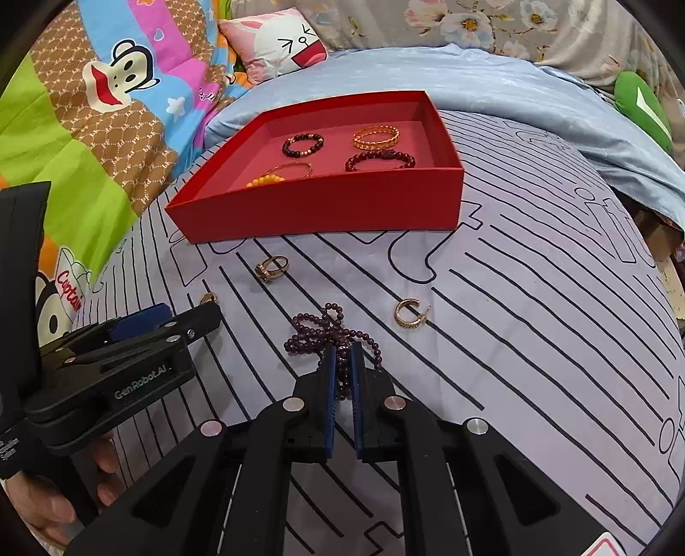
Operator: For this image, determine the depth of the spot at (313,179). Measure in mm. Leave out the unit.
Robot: 155
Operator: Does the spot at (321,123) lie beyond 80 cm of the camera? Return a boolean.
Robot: false
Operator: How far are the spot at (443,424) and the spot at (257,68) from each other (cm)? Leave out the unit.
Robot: 103
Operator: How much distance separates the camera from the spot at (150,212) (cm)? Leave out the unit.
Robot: 31
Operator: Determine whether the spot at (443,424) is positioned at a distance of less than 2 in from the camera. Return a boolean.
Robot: false
